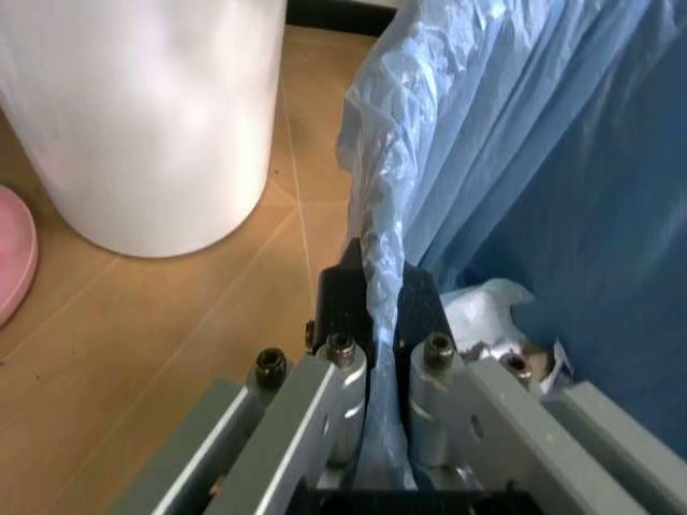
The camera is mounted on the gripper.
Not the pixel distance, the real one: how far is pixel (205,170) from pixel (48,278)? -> It's about 23.8 cm.
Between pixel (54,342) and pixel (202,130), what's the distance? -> 27.1 cm
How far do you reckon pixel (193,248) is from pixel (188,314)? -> Roughly 7.7 cm in a straight line.
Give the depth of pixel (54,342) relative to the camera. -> About 42.1 cm from the camera.
